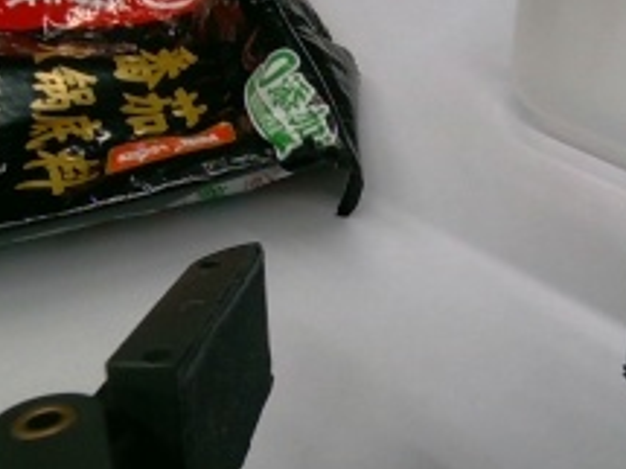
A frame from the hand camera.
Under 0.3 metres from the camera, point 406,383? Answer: yes
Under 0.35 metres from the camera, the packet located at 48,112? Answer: yes
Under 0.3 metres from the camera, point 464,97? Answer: yes
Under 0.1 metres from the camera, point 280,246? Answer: no
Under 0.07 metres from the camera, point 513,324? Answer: no
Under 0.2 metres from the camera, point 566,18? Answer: yes
